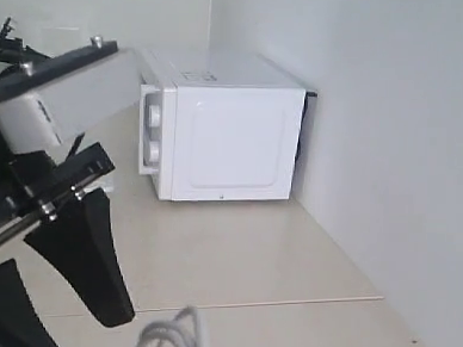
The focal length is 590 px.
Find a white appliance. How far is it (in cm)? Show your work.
Pixel: (220, 110)
Opposite edges: (141, 125), (301, 125)
Size in the image = 301 - 141 = 160 px
Actual size ≈ 34.8 cm
Distance = focal length * actual size / size in the image = 590 * 34.8 / 160 = 128.3 cm
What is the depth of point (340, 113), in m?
1.166
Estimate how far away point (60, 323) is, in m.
0.887
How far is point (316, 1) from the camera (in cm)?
126.8
